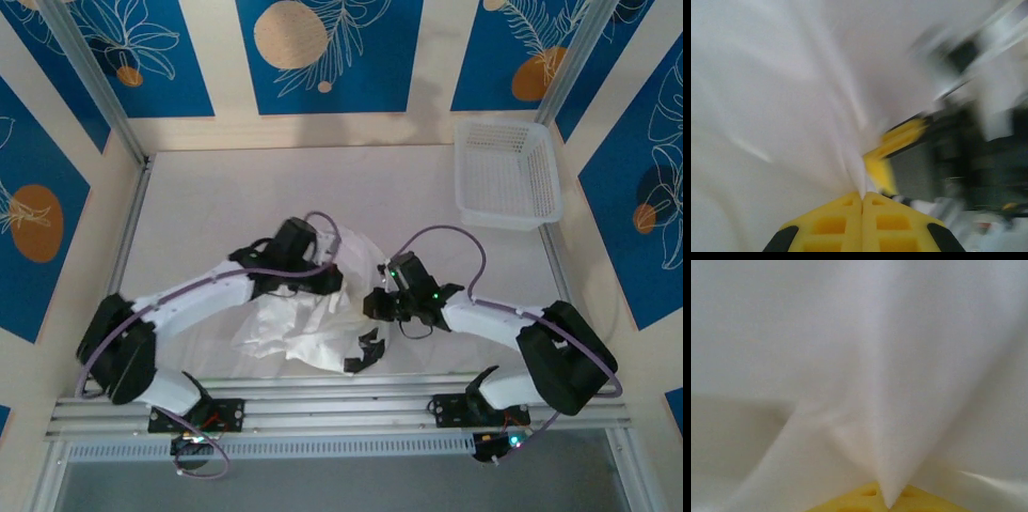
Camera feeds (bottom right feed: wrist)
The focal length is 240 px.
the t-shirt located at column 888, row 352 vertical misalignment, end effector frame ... up: 4 cm
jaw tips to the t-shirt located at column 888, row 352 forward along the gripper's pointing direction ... 4 cm
